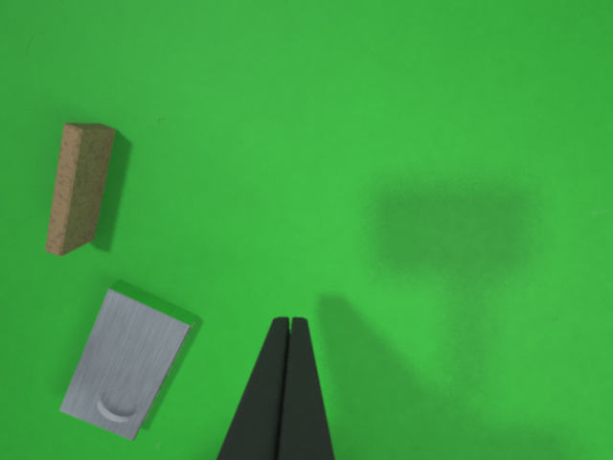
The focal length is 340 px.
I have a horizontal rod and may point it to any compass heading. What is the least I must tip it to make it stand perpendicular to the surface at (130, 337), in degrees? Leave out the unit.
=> 90
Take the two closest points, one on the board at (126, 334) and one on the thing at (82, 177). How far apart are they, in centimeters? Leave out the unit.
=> 2.3
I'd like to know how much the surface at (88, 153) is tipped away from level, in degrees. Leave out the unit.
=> 90
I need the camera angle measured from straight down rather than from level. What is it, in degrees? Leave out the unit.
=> 17
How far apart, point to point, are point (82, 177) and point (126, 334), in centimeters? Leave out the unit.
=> 8.0
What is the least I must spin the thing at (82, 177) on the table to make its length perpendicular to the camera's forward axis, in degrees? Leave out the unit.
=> 70
